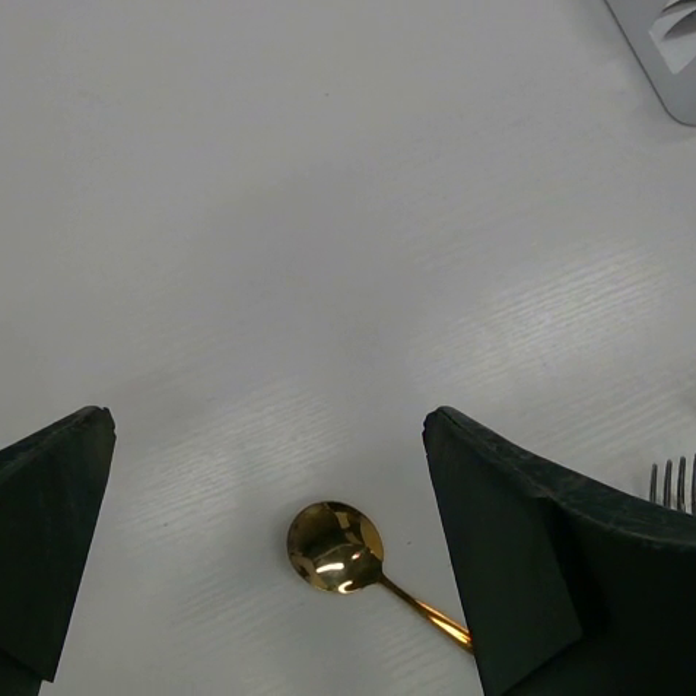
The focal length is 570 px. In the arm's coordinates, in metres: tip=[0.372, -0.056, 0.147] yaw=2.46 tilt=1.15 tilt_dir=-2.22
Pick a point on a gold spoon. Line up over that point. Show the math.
Gold spoon: at (333, 542)
Going straight down, the gripper lands at: (300, 457)
Error right in the picture ≈ 0.016 m
Error up in the picture ≈ -0.039 m
Picture right, in the arm's axes = (cos(yaw), sin(yaw)) = (cos(2.46), sin(2.46)) = (-0.777, 0.630)
Picture up, in the arm's axes = (-sin(yaw), cos(yaw)) = (-0.630, -0.777)
Move = error right × picture right + error up × picture up = 0.016 × (-0.777, 0.630) + (-0.039) × (-0.630, -0.777) = (0.012, 0.040) m
Goal = tip + move = (0.372, -0.056) + (0.012, 0.040) = (0.384, -0.016) m
Length of the move = √(0.012² + 0.040²) = 0.042 m
Lined up already (within 0.02 m)? 0.042 ≥ 0.02, so no
